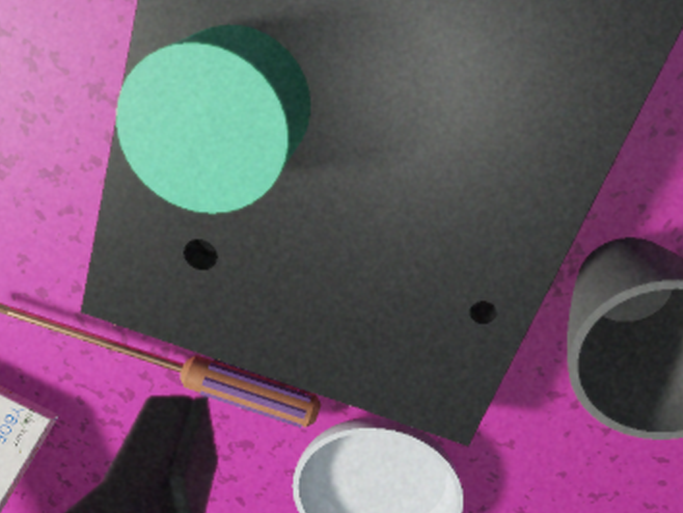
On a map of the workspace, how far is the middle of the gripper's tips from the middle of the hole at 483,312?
~1.5 inches
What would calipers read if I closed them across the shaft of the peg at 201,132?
~1.9 inches
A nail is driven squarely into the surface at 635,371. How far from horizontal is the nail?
~13 degrees
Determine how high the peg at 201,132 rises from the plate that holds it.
~1.3 inches
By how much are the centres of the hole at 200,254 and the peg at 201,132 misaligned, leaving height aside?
~2.2 inches
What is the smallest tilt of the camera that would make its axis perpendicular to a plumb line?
~62 degrees
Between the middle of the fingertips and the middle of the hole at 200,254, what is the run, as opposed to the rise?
~3.5 inches
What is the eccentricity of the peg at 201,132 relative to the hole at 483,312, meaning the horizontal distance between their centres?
~4.2 inches
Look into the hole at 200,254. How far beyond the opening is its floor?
~0.6 inches
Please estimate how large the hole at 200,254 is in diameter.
~0.5 inches
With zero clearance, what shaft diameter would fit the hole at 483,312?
~0.4 inches
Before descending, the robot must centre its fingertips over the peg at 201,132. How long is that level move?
~3.0 inches
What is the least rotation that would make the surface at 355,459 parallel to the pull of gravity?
~90 degrees
